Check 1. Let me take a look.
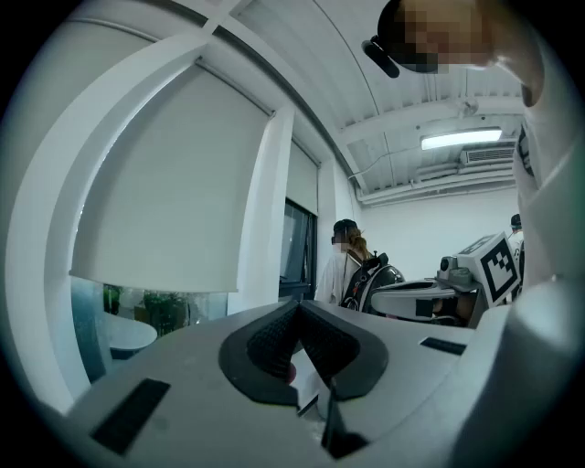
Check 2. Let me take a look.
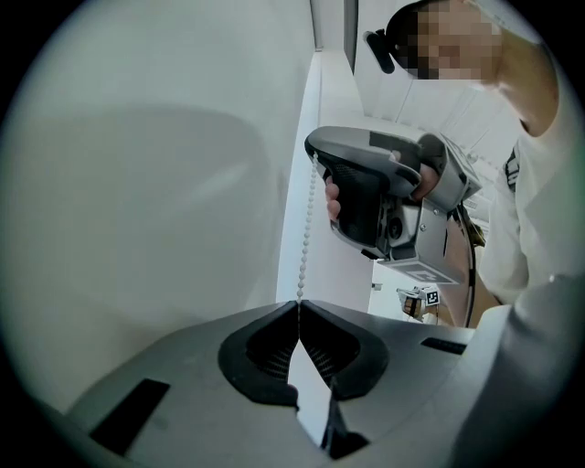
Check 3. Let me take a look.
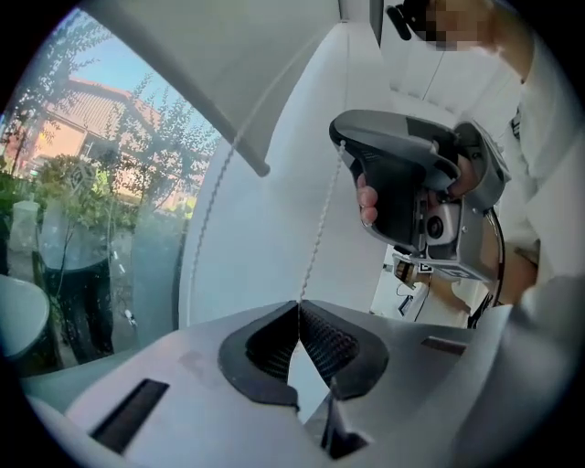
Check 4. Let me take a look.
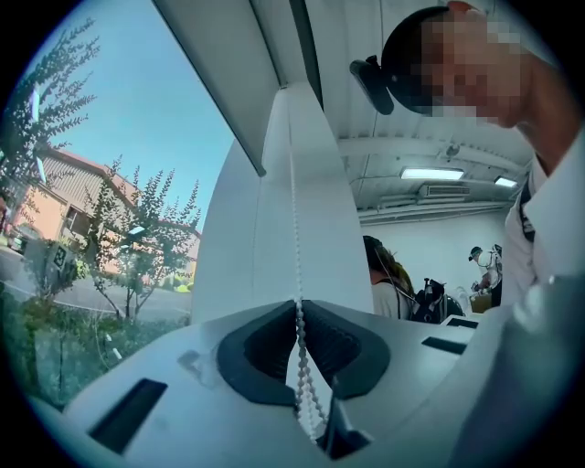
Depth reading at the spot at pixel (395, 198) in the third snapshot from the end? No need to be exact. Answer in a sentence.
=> The spot at pixel (395, 198) in the third snapshot from the end is at a depth of 4 inches.
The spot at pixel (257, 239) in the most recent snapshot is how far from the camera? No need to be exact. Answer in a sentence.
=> The range from the camera to the spot at pixel (257, 239) in the most recent snapshot is 11 inches.
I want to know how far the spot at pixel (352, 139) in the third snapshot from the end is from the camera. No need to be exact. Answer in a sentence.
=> The depth of the spot at pixel (352, 139) in the third snapshot from the end is 4 inches.
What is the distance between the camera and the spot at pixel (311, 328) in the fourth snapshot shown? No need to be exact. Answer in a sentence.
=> The spot at pixel (311, 328) in the fourth snapshot shown appears at a camera distance of 3 inches.
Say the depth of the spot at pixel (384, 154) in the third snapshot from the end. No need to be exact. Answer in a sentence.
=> Relative to the camera, the spot at pixel (384, 154) in the third snapshot from the end sits at a depth of 3 inches.
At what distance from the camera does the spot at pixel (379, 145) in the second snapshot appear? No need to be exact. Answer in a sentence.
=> The distance between the lens and the spot at pixel (379, 145) in the second snapshot is 3 inches.
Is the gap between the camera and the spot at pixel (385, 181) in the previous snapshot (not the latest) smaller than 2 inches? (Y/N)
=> N
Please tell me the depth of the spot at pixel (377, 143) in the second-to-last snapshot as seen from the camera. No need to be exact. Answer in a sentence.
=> The distance from the camera to the spot at pixel (377, 143) in the second-to-last snapshot is 3 inches.
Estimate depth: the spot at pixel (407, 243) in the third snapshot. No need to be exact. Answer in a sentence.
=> The distance between the lens and the spot at pixel (407, 243) in the third snapshot is 4 inches.
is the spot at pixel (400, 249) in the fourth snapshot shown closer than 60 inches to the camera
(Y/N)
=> N
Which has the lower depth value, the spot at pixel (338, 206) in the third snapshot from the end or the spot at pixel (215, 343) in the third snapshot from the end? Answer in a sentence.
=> The nearer to the camera, of the spot at pixel (338, 206) in the third snapshot from the end and the spot at pixel (215, 343) in the third snapshot from the end, is the spot at pixel (215, 343) in the third snapshot from the end.
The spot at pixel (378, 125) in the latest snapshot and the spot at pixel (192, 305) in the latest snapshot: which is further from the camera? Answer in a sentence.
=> As for the spot at pixel (378, 125) in the latest snapshot and the spot at pixel (192, 305) in the latest snapshot, the farther away is the spot at pixel (378, 125) in the latest snapshot.
